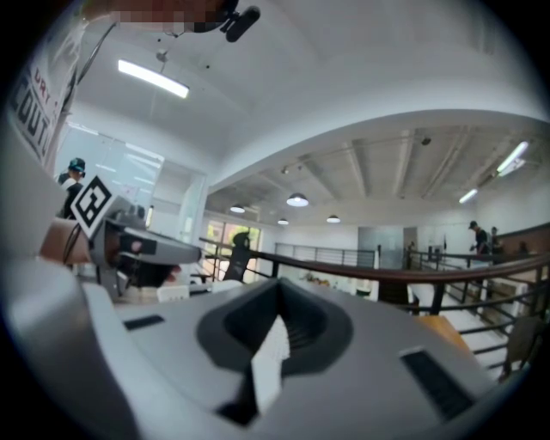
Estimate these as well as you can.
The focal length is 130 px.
Ranking the surface at (249, 115) and the surface at (291, 127) by distance from the camera, which comes out farther? Answer in a sentence. Of the surface at (249, 115) and the surface at (291, 127), the one with the larger depth is the surface at (249, 115).
In three-dimensional space, how far apart are the surface at (294, 191) and the surface at (304, 120)? Answer in a sentence. distance from the surface at (294, 191) to the surface at (304, 120) is roughly 4.80 m
Say which is nearer to the lens: the surface at (304, 120) or the surface at (178, 117). Answer in a sentence. Checking the surface at (304, 120) against the surface at (178, 117), the one with less depth is the surface at (304, 120).
Is the camera closer to the surface at (176, 139) than to the surface at (294, 191)? Reply YES or NO. YES
depth of the surface at (250, 137)
Answer in a sentence. Looking through the camera, the surface at (250, 137) is about 2.07 m away.
I want to know how far the surface at (176, 139) is from the surface at (250, 137). Answer in a sentence. Going straight from the surface at (176, 139) to the surface at (250, 137) covers 1.67 m.
What's the length of the vector from the surface at (249, 115) to the surface at (291, 127)? Reply in plain English. Straight-line distance, the surface at (249, 115) to the surface at (291, 127): 1.56 m.
